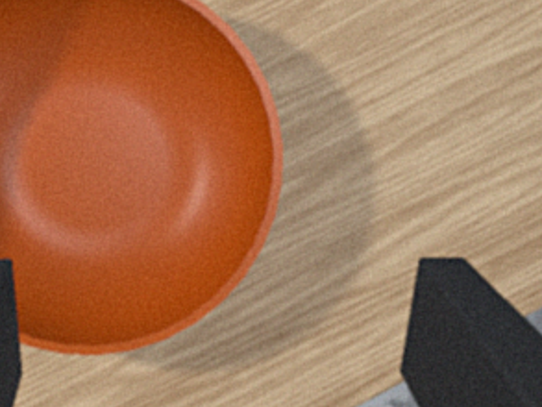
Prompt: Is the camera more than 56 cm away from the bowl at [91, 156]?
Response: no

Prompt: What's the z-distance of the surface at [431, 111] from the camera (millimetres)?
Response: It's roughly 253 mm from the lens.

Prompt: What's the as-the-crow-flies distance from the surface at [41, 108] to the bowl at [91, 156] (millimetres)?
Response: Approximately 25 mm.

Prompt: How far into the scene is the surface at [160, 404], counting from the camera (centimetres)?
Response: 24.1 cm.

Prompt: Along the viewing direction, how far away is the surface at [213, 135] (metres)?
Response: Looks like 0.230 m.

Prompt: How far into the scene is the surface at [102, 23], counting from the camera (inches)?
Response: Somewhere near 8.6 in.

